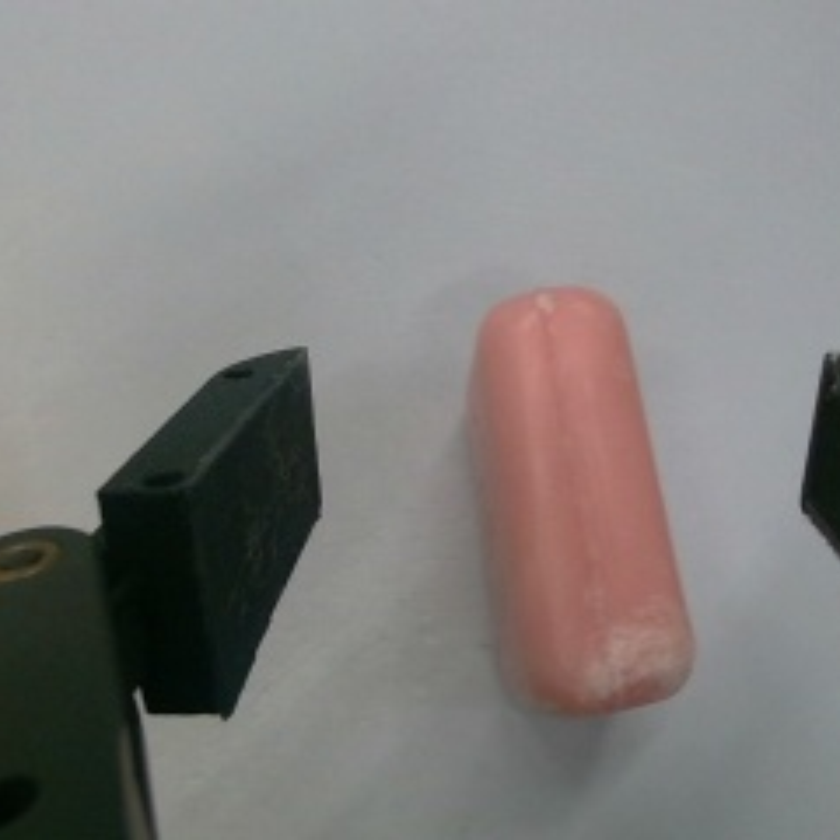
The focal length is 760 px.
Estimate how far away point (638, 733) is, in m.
0.170
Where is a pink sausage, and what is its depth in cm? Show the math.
Position in the image: (579, 502)
Edges: (538, 293), (608, 710)
Size in the image = sqrt((608 - 538)^2 + (710 - 293)^2) = 423 px
Actual size ≈ 7.5 cm
Distance from the camera = focal length * actual size / size in the image = 760 * 7.5 / 423 = 13.5 cm
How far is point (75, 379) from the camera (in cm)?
18.3
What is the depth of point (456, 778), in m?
0.162
